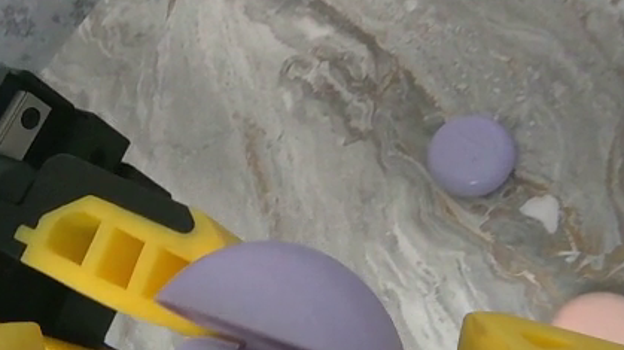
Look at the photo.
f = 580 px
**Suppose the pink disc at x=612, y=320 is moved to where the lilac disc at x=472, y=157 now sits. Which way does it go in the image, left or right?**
Left

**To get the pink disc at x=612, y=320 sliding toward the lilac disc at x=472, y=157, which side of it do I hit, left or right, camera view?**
Right

